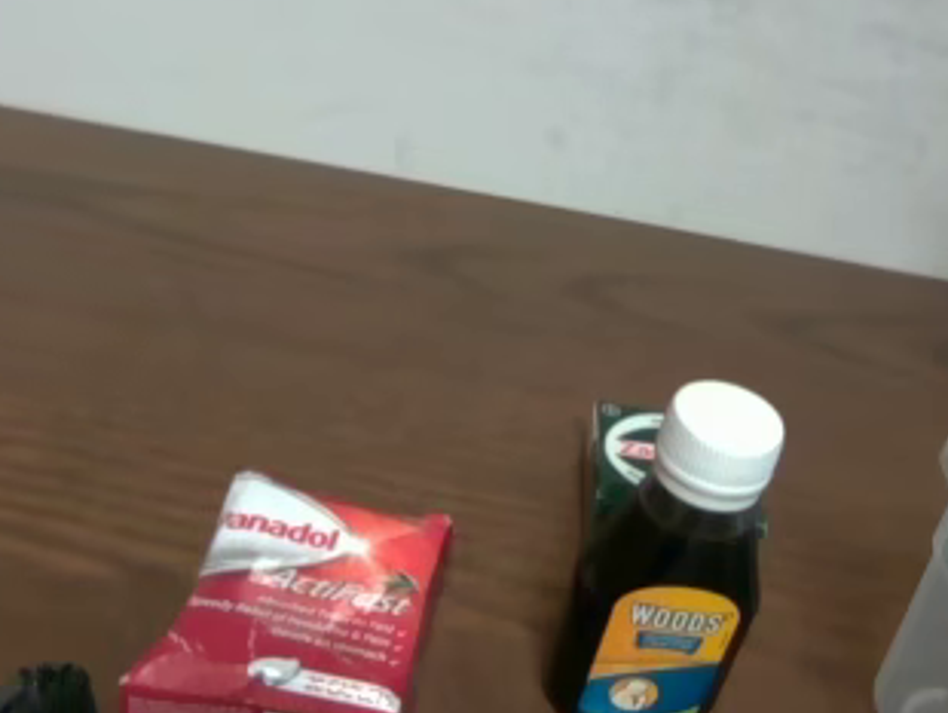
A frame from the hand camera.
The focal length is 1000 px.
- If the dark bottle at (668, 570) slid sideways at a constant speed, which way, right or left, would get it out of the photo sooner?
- Right.
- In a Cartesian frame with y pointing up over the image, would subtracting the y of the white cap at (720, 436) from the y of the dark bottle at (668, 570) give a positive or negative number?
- Negative.
